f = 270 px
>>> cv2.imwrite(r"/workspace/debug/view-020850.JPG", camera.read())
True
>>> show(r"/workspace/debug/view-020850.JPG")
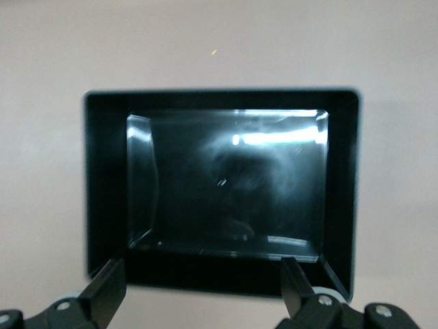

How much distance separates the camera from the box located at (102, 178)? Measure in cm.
36.9 centimeters
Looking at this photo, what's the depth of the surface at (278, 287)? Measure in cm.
33.5 centimeters
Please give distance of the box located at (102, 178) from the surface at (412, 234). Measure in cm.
44.3 centimeters
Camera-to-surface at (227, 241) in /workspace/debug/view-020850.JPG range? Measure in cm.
40.7 centimeters
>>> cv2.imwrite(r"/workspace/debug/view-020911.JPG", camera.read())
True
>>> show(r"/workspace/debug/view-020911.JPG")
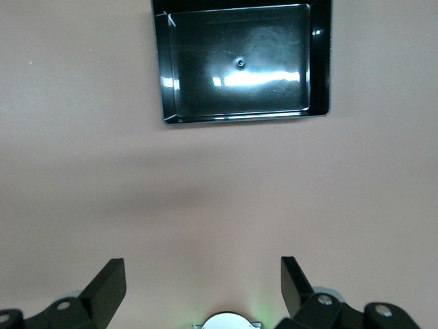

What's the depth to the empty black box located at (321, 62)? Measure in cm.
52.7 centimeters
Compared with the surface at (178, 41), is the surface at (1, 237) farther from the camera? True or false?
true
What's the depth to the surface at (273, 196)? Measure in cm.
63.6 centimeters
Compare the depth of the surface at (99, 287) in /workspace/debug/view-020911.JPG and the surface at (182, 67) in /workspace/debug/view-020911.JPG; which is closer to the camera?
the surface at (99, 287) in /workspace/debug/view-020911.JPG
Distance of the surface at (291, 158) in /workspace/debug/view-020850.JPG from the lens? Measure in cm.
38.6 centimeters
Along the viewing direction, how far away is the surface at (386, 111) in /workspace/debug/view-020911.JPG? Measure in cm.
58.9 centimeters
